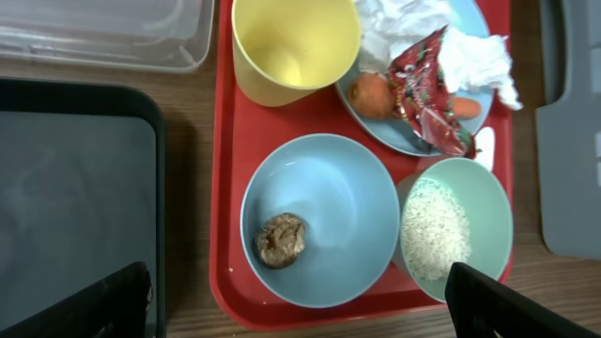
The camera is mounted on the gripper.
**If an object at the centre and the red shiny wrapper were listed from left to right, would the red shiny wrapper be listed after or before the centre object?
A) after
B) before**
A

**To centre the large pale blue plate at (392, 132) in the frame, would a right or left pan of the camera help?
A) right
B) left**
A

